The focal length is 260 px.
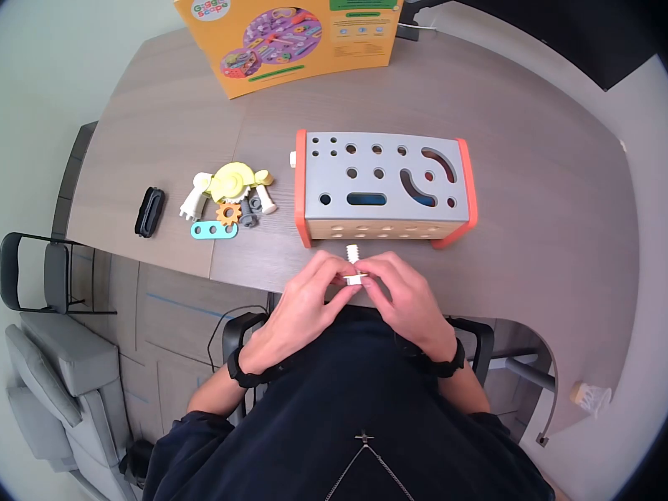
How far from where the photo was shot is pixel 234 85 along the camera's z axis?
48.2cm

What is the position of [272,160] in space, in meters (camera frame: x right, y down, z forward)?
(-0.122, -0.183, 0.487)

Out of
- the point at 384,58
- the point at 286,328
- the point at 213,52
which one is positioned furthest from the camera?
the point at 384,58

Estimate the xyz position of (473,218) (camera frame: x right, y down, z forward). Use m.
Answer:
(0.195, -0.043, 0.319)

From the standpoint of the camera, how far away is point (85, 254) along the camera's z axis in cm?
105.3

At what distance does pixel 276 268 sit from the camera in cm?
46.9

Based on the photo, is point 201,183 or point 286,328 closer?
point 286,328

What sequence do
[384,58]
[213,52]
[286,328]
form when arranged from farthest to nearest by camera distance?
[384,58]
[213,52]
[286,328]

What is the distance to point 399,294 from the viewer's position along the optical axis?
0.296 metres

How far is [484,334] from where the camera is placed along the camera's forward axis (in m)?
0.471

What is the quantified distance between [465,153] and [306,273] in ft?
0.925

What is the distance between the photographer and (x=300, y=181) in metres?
0.314

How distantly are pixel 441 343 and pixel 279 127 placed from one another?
19.72 inches

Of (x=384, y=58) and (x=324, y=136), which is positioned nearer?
(x=324, y=136)

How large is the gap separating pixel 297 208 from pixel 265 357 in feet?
0.644

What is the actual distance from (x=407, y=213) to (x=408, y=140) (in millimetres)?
106

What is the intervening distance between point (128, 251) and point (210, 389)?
0.404m

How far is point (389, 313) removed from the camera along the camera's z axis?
0.320 m

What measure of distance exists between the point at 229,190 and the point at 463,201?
1.304 feet

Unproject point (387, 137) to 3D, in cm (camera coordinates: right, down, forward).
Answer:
(7.5, -15.4, 32.4)

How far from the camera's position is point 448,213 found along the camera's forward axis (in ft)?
1.059

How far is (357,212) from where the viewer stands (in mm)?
321
